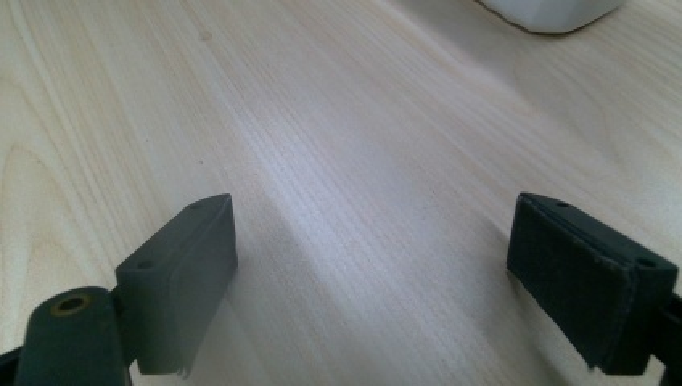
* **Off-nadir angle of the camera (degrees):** 28
